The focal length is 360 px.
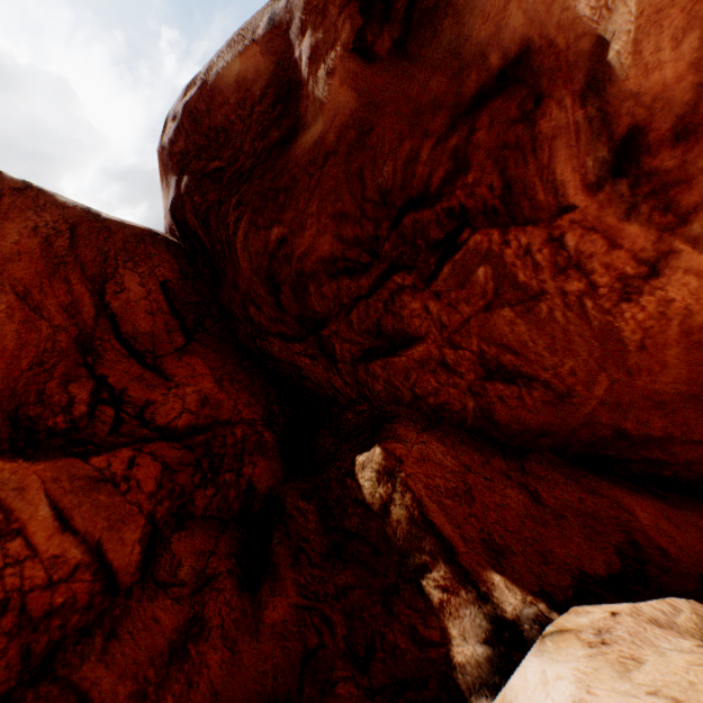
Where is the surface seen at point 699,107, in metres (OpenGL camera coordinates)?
(3.81, 2.67, -3.96)

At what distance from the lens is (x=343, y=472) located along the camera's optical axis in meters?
7.38

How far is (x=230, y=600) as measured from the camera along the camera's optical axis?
585 centimetres

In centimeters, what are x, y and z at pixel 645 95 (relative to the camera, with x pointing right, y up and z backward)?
(341, 297, -419)

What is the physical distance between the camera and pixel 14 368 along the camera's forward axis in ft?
22.8

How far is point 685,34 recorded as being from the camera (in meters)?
3.87

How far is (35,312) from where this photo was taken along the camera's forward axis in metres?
7.64

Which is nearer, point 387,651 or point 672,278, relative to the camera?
point 672,278

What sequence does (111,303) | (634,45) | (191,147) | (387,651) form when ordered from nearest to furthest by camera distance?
1. (634,45)
2. (387,651)
3. (111,303)
4. (191,147)

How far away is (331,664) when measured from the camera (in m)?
5.02

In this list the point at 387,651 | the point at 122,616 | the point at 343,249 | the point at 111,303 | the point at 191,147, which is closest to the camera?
the point at 387,651

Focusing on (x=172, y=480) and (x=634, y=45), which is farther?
(x=172, y=480)

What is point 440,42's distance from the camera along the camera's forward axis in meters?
6.30

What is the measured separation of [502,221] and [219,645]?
754 centimetres

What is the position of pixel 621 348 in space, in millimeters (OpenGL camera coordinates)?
(4054, 49, -5401)

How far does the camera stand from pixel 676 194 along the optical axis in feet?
14.1

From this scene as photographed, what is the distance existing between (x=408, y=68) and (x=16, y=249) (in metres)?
9.20

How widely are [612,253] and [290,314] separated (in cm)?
667

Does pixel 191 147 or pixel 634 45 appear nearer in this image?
pixel 634 45

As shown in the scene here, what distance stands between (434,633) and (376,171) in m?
7.51

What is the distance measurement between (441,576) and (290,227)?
292 inches

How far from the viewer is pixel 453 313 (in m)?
6.48

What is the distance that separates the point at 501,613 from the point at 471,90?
26.0 ft
